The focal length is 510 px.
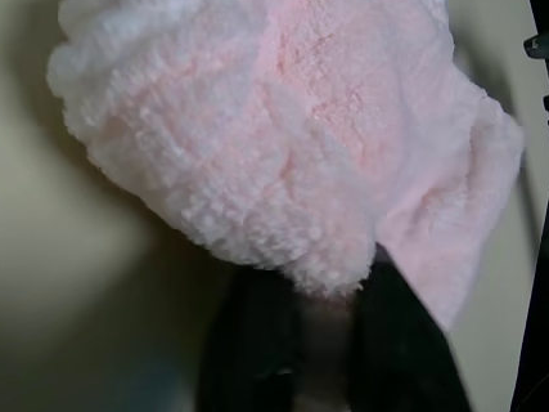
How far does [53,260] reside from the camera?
3.74 inches

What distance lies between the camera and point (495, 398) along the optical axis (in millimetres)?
304

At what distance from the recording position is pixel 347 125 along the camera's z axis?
0.120 metres

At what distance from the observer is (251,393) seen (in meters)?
0.077

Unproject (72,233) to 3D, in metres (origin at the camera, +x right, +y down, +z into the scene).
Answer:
(-0.039, 0.006, 0.099)

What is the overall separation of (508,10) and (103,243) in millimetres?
533

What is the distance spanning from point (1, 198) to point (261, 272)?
0.048m

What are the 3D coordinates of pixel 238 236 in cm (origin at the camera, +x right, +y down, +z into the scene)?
(-0.7, 0.6, 9.4)

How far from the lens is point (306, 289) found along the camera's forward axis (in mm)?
95

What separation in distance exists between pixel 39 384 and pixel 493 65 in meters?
0.430

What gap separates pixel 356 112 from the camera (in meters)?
0.122

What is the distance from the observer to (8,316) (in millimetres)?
88

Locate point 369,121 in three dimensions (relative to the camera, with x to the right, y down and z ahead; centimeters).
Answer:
(2.3, -2.0, 12.4)

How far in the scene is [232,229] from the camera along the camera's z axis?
0.094 m

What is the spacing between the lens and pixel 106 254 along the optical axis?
0.104 metres

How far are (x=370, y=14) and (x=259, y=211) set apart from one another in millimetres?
67

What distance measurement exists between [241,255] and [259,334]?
0.055 ft
